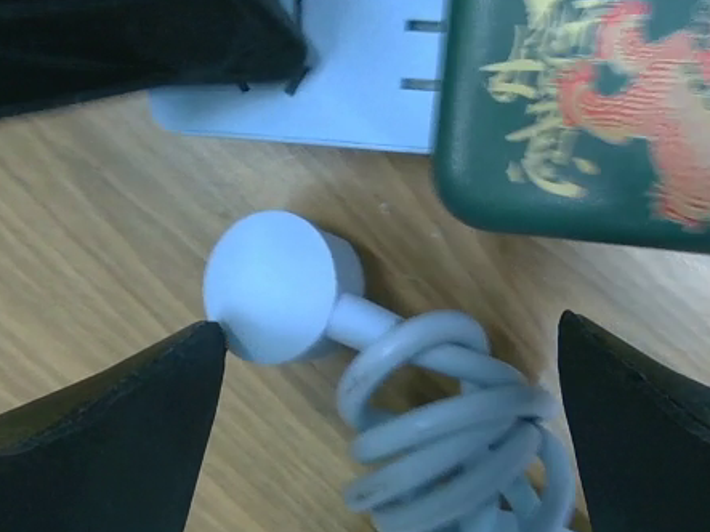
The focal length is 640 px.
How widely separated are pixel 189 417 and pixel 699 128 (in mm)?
108

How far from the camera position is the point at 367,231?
0.184 metres

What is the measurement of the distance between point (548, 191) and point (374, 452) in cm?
7.9

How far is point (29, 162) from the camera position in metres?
0.197

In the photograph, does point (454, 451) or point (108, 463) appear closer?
point (108, 463)

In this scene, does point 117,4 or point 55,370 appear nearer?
point 117,4

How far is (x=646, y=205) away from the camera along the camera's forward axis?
85mm

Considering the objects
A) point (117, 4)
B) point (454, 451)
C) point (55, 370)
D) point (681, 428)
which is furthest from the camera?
point (55, 370)

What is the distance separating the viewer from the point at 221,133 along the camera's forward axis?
0.513 feet

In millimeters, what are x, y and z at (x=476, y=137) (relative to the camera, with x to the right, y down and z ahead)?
(17, -18, 88)

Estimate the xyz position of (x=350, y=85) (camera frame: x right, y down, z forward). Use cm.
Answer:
(-0.1, -4.2, 14.7)

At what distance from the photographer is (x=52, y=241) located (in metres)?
0.202

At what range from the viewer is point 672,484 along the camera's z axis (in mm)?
83

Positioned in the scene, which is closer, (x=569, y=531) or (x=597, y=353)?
(x=597, y=353)

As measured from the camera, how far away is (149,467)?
0.114 m

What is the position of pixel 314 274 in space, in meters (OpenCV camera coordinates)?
(-0.009, 0.002, 0.150)

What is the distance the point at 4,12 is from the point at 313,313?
8.3 centimetres

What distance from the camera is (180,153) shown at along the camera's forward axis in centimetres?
18.8

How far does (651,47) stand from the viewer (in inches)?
3.18

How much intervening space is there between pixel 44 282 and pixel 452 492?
0.466 feet

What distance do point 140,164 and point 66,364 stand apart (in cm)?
7.1

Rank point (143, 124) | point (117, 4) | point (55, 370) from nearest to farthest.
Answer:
point (117, 4) < point (143, 124) < point (55, 370)

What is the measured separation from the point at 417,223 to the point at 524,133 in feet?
0.309
